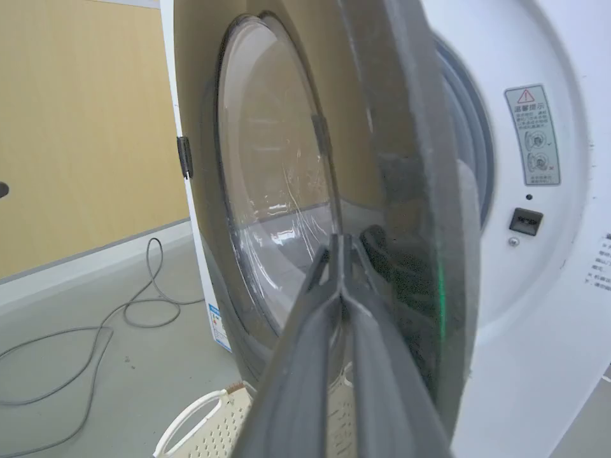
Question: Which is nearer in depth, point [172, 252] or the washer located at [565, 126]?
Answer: washer located at [565, 126]

